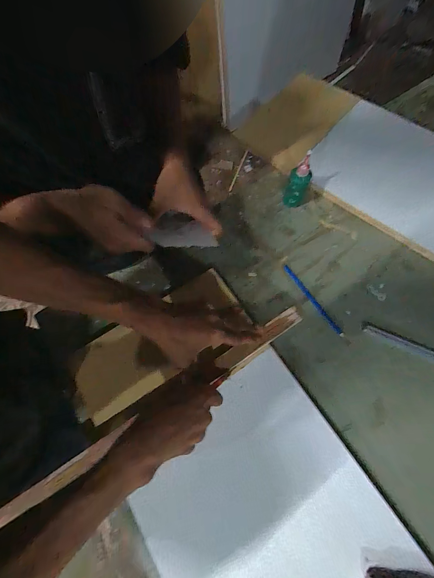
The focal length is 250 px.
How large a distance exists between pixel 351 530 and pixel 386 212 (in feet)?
1.923

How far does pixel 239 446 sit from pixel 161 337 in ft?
0.704

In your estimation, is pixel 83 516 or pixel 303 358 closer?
pixel 83 516

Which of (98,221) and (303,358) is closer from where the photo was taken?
(98,221)

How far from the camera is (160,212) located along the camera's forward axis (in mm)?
360

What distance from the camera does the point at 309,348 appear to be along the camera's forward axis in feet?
1.425

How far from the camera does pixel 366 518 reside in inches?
13.25

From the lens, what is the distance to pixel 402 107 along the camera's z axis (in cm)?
63.6

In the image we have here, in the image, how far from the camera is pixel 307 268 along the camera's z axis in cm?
48.7

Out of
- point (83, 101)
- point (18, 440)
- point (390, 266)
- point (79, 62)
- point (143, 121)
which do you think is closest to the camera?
point (79, 62)

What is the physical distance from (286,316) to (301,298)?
0.232 ft

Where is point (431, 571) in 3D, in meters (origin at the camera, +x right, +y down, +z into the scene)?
(0.271, 0.358, 0.315)

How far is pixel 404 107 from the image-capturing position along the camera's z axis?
63.6 centimetres

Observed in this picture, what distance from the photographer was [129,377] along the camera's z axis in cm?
41.6

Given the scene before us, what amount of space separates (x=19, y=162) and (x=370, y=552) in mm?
653

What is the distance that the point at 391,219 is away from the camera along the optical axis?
56.5 cm

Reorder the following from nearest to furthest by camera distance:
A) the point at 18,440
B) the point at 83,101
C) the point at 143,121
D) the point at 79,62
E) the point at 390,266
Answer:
the point at 79,62
the point at 83,101
the point at 143,121
the point at 18,440
the point at 390,266

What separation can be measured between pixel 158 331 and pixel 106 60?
273 millimetres

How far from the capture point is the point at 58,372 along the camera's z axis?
447 millimetres

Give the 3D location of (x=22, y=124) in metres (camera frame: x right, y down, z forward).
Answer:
(-0.203, -0.171, 0.259)

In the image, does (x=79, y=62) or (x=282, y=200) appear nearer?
(x=79, y=62)

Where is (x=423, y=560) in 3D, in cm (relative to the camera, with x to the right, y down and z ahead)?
(26.6, 35.0, 32.0)

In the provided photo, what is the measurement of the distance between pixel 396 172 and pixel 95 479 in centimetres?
76.0
